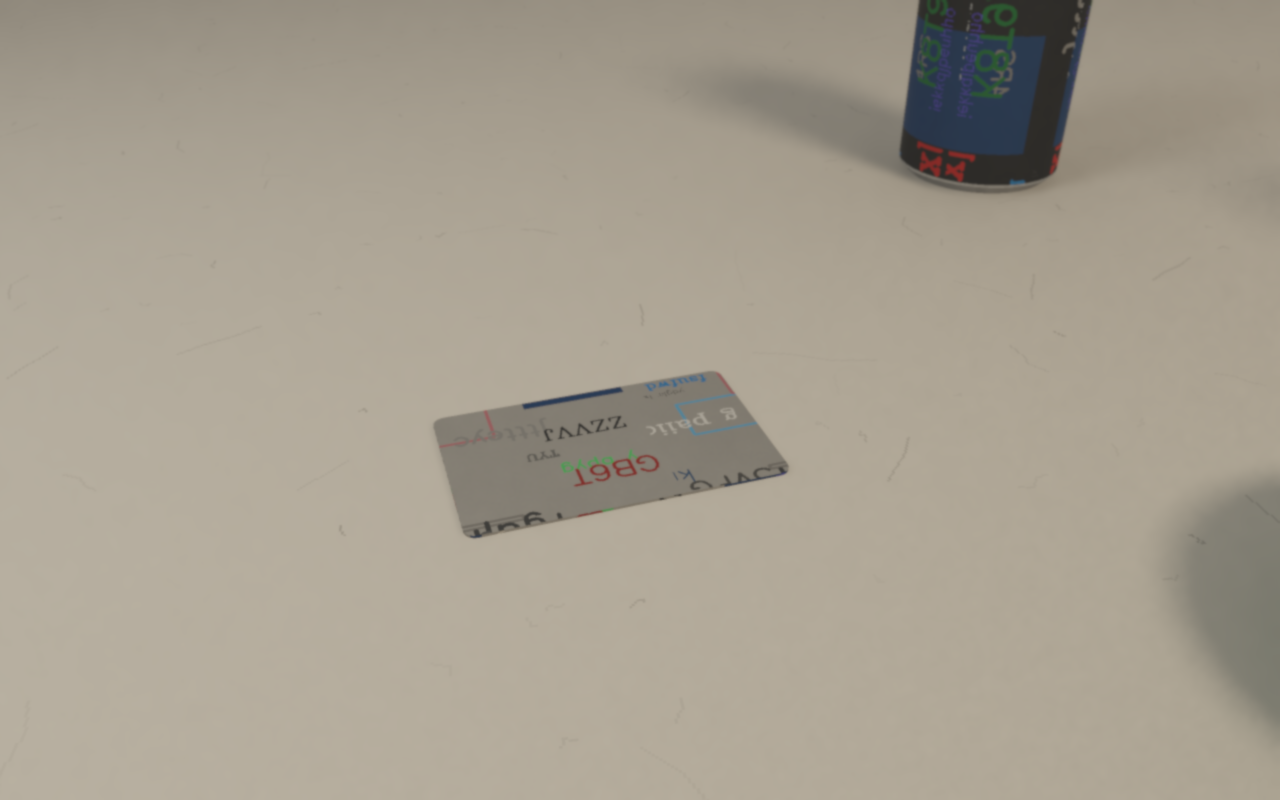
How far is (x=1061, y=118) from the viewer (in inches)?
16.84

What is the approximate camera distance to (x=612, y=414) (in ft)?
0.983

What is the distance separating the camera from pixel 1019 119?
41.8 cm

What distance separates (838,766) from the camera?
0.200 metres

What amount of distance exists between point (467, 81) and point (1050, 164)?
310 millimetres

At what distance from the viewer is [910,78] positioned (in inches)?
17.44

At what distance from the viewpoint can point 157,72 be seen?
600 mm

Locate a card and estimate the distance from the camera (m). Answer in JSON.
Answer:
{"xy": [600, 452], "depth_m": 0.284}

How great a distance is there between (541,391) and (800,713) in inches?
5.31

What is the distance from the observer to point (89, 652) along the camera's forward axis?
225mm

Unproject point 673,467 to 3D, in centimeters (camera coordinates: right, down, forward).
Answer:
(0.9, 1.8, 27.8)

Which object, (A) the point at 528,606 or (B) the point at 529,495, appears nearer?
(A) the point at 528,606

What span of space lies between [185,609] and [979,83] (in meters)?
0.338

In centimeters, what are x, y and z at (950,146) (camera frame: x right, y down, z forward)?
(12.6, -10.3, 43.0)

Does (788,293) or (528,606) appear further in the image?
(788,293)

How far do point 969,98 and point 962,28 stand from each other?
2.7cm

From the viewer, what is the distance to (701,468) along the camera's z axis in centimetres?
27.8

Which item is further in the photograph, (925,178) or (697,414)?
(925,178)
